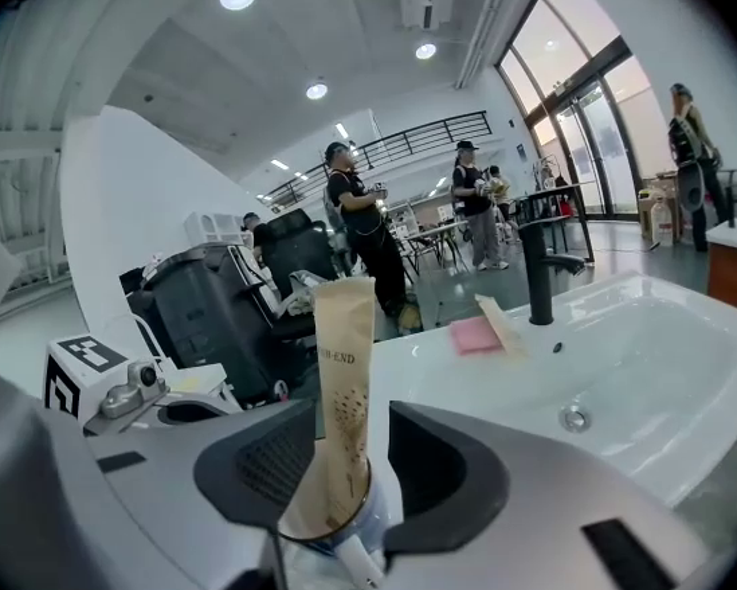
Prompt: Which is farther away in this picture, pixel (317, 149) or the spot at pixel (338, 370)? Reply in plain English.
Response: Comparing pixel (317, 149) with the spot at pixel (338, 370), the object at greater depth is pixel (317, 149).

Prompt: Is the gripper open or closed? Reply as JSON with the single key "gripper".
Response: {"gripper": "open"}

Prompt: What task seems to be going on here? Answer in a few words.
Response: Handling a packet in a cup

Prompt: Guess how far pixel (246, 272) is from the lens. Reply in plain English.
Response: The estimated depth of pixel (246, 272) from the camera is 118cm.

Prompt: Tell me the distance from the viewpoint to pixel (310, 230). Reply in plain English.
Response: The camera sees pixel (310, 230) at a depth of 144cm.

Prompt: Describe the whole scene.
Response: A gripper with dark jaws is around a cup holding a tall beige packet, beside a white sink with a black faucet. A pink item and a beige one lie on the sink's edge. Behind it is a large, bright room with several people standing, a black office chair, tables and tall windows.

